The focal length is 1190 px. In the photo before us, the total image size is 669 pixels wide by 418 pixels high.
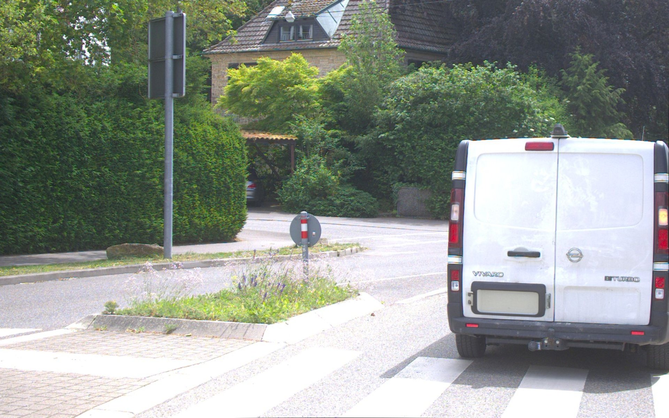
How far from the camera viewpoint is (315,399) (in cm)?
854

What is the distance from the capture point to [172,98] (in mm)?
22352

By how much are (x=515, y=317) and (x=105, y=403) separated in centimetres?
333

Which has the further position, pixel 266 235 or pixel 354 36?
pixel 354 36

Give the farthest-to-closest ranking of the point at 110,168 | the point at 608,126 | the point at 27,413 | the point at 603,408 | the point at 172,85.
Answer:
the point at 608,126, the point at 110,168, the point at 172,85, the point at 603,408, the point at 27,413

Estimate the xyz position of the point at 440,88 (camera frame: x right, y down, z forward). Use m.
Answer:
(3.85, -4.11, 42.37)

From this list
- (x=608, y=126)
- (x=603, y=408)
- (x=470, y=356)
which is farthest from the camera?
(x=608, y=126)

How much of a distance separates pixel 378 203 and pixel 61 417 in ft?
115

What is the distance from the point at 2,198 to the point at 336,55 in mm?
30150

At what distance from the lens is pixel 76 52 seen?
21.7 meters

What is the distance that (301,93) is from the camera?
45.3 metres

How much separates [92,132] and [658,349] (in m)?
17.4

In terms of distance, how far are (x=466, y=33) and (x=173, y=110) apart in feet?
88.1

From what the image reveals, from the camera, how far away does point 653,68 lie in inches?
1852

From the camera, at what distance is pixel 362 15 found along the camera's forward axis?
173ft

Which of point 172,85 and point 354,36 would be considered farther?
point 354,36

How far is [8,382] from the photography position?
8.78 metres

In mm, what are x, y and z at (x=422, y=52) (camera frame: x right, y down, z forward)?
(3842, -6463, 50905)

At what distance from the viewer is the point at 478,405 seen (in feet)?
27.7

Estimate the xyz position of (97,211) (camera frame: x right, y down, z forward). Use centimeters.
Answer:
(-490, 14, 2485)

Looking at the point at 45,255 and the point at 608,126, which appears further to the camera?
the point at 608,126

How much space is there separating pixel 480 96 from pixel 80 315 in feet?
101

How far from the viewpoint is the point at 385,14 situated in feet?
153
